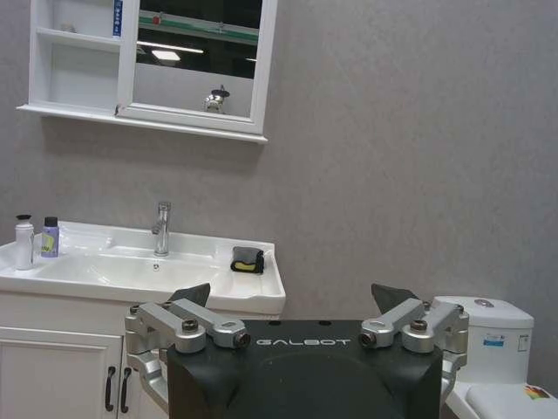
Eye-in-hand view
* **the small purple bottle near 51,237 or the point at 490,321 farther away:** point at 490,321
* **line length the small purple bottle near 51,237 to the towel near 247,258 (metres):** 0.60
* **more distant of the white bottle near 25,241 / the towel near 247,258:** towel
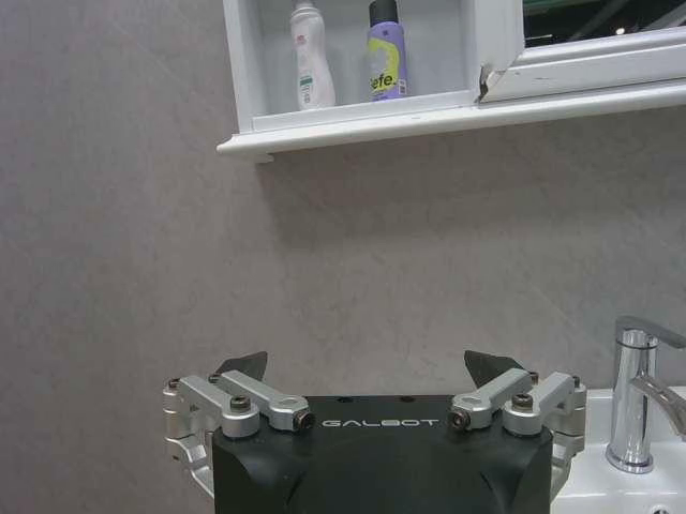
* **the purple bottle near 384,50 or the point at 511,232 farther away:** point at 511,232
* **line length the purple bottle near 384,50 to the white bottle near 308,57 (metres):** 0.09
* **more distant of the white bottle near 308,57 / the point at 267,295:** point at 267,295
